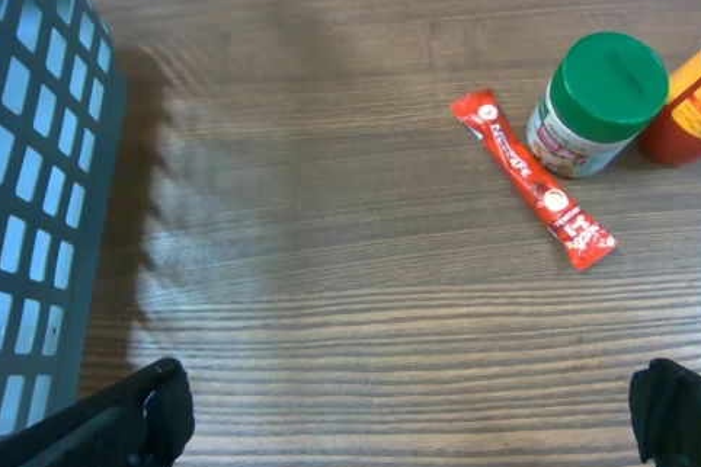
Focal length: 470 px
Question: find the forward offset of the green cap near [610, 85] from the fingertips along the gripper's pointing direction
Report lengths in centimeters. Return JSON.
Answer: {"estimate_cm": 21.6}

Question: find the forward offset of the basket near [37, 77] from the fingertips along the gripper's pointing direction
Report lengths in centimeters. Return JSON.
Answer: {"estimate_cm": 17.7}

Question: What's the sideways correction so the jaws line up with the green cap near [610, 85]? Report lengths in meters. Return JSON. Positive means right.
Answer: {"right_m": 0.115}

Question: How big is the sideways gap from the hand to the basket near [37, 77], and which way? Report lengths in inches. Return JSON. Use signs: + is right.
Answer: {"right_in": -7.7}

